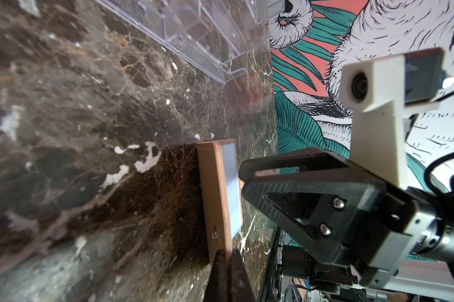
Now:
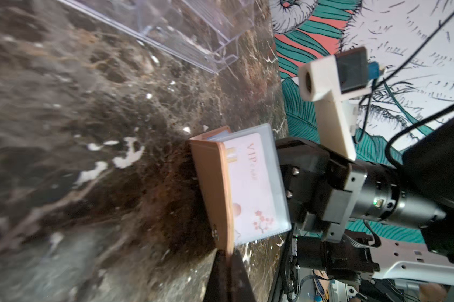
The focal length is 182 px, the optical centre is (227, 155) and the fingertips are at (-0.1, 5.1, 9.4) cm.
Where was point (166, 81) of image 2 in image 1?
[182, 88]
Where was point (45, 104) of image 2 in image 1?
[79, 104]
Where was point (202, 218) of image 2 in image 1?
[205, 225]
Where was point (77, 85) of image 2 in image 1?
[108, 87]
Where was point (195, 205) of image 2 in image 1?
[200, 211]
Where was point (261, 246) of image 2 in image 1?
[252, 254]
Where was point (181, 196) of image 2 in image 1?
[189, 202]
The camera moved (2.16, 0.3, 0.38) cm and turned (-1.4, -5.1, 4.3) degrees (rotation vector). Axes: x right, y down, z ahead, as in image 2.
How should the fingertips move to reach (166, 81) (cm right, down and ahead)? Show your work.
Same point in image 1: (182, 88)
Lens distortion: small
Corrected for the turn = (182, 88) rotated by (1.4, 5.1, -4.3) degrees = (194, 87)
Shift in x = 194 - 166 = 28 px
Pixels from centre = 194 - 227 = -33 px
Depth = (focal length * move right - pixels from centre * move ahead) / shift = (182 * 2.16 - (-33) * 0.38) / 28 = (393.12 - (-12.54)) / 28 = 405.66 / 28 = 14.5 cm
Right of the camera ≈ -4.9 cm
Down from the camera ≈ -5.5 cm
From the fingertips = (right, down, depth) - fingertips = (-4.9, -5.5, 14.5) - (-0.1, 5.1, 9.4) = (-4.8, -10.6, 5.1) cm
Between the fingers? no
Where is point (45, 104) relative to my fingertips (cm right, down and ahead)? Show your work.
Same point in image 1: (79, 104)
Lens distortion: small
Corrected for the turn = (79, 104) rotated by (1.4, 5.1, -4.3) degrees = (100, 113)
Shift in x = 100 - 45 = 55 px
Pixels from centre = 100 - 227 = -127 px
Depth = (focal length * move right - pixels from centre * move ahead) / shift = (182 * 2.16 - (-127) * 0.38) / 55 = (393.12 - (-48.26)) / 55 = 441.38 / 55 = 8.0 cm
Right of the camera = (x - centre x) * depth / focal length = (45 - 227) * 8.0 / 182 = -8.0 cm
Down from the camera = (y - centre y) * depth / focal length = (104 - 155) * 8.0 / 182 = -2.2 cm
From the fingertips = (right, down, depth) - fingertips = (-8.0, -2.2, 8.0) - (-0.1, 5.1, 9.4) = (-7.9, -7.3, -1.4) cm
Between the fingers? no
